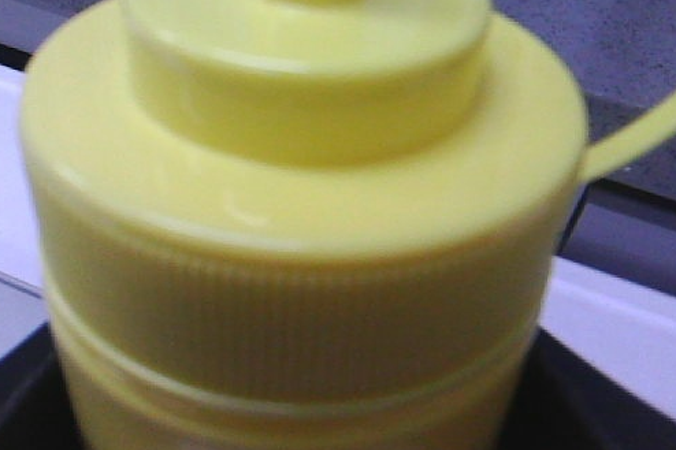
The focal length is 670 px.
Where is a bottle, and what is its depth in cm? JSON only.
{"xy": [308, 164], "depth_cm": 6.0}
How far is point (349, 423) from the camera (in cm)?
6.5
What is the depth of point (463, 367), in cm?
6.8
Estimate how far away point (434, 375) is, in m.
0.066
